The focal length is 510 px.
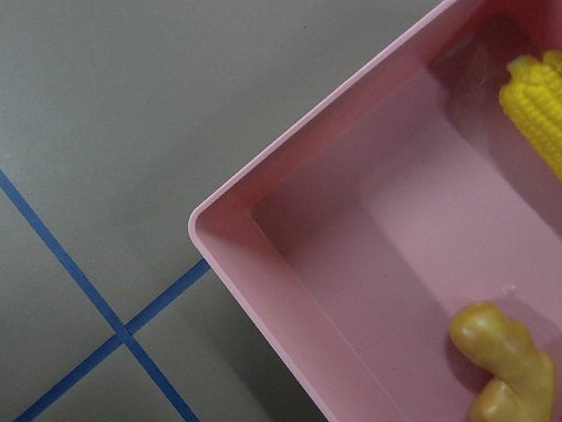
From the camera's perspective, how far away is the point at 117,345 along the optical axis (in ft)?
1.334

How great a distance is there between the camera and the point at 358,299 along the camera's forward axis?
366mm

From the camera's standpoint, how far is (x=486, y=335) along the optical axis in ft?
1.067

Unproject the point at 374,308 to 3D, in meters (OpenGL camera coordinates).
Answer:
(0.065, -0.068, -0.365)

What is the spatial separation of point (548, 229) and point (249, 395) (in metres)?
0.240

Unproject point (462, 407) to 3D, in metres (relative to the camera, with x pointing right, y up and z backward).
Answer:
(0.124, -0.134, -0.362)

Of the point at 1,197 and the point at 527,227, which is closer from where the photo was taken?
the point at 527,227

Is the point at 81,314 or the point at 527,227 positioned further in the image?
the point at 81,314

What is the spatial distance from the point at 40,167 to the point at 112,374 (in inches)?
6.92

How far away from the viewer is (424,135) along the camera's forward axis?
351 millimetres

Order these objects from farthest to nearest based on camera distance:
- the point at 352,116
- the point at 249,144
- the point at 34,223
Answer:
the point at 34,223
the point at 249,144
the point at 352,116

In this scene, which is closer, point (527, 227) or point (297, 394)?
point (527, 227)

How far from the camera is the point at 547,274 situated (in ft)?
1.133

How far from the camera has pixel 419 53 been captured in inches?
11.93

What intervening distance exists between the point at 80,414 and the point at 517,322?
0.337 m

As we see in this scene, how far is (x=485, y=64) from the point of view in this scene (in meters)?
0.341

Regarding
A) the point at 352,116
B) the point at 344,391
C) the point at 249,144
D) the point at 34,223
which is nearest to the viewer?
the point at 344,391

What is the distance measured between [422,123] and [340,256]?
106mm

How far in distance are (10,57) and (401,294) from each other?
0.351 m

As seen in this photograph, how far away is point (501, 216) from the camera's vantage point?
1.138 feet

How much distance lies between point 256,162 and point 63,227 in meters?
0.212

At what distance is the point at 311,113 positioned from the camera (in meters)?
0.266

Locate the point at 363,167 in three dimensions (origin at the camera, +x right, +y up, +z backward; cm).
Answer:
(5.7, 3.0, -35.9)
